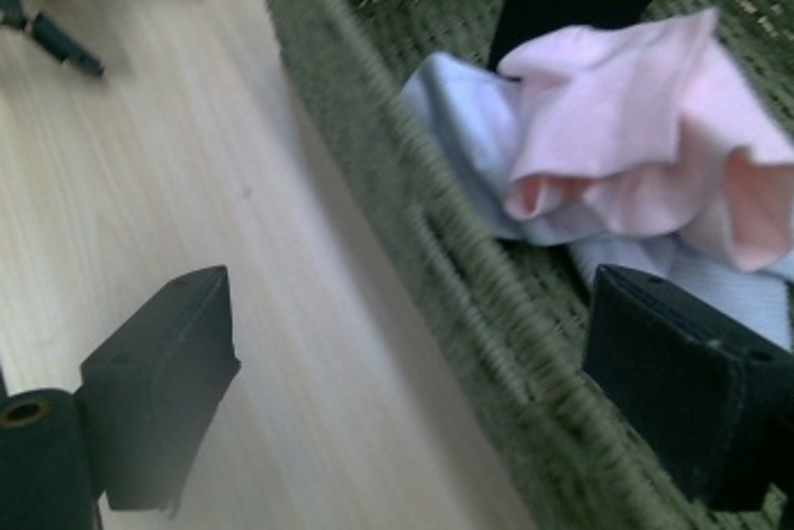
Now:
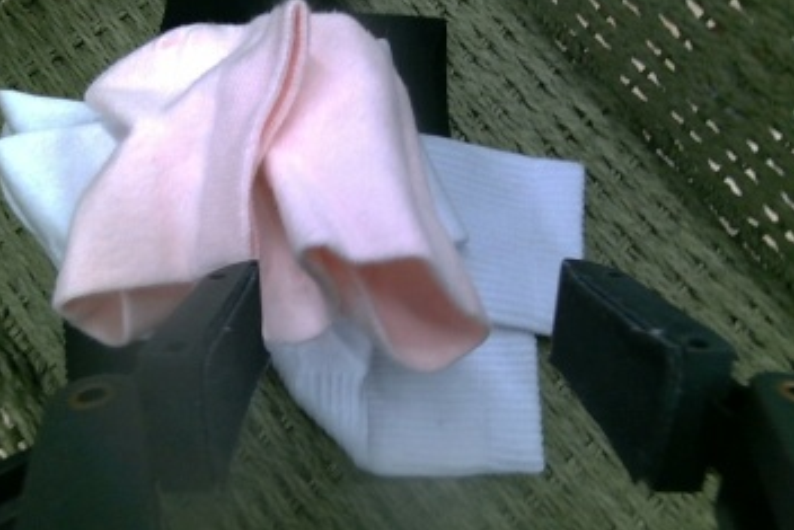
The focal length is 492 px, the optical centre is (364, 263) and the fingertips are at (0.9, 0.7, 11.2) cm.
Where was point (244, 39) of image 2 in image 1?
[628, 38]
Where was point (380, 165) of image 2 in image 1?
[762, 112]
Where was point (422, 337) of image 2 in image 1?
[765, 236]
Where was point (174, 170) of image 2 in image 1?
[599, 106]
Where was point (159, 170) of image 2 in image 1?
[590, 105]
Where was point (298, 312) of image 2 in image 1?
[657, 214]
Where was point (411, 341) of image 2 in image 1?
[753, 238]
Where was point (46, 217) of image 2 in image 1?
[475, 134]
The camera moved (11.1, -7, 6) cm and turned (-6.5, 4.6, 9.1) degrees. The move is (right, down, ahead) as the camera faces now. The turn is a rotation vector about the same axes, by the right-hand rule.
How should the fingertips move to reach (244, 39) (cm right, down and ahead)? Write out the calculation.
Same point in image 1: (628, 38)
Lens distortion: small
With the camera's turn undone = (628, 38) rotated by (6.5, -4.6, -9.1) degrees = (551, -61)
Shift in x = 551 - 244 = 307 px
Pixels from centre = 551 - 364 = 187 px
Depth = (focal length * move right - pixels from centre * move ahead) / shift = (492 * 11.1 - 187 * 6) / 307 = (5461.2 - 1122) / 307 = 4339.2 / 307 = 14.1 cm
Right of the camera = (x - centre x) * depth / focal length = (244 - 364) * 14.1 / 492 = -3.4 cm
Down from the camera = (y - centre y) * depth / focal length = (39 - 263) * 14.1 / 492 = -6.4 cm
From the fingertips = (right, down, depth) - fingertips = (-3.4, -6.4, 14.1) - (0.9, 0.7, 11.2) = (-4.3, -7.1, 2.9) cm
Between the fingers? no
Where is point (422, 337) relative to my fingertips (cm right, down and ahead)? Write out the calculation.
Same point in image 1: (765, 236)
Lens distortion: small
With the camera's turn undone = (765, 236) rotated by (6.5, -4.6, -9.1) degrees = (697, 125)
Shift in x = 697 - 422 = 275 px
Pixels from centre = 697 - 364 = 333 px
Depth = (focal length * move right - pixels from centre * move ahead) / shift = (492 * 11.1 - 333 * 6) / 275 = (5461.2 - 1998) / 275 = 3463.2 / 275 = 12.6 cm
Right of the camera = (x - centre x) * depth / focal length = (422 - 364) * 12.6 / 492 = 1.5 cm
Down from the camera = (y - centre y) * depth / focal length = (337 - 263) * 12.6 / 492 = 1.9 cm
From the fingertips = (right, down, depth) - fingertips = (1.5, 1.9, 12.6) - (0.9, 0.7, 11.2) = (0.6, 1.2, 1.4) cm
Between the fingers? maybe
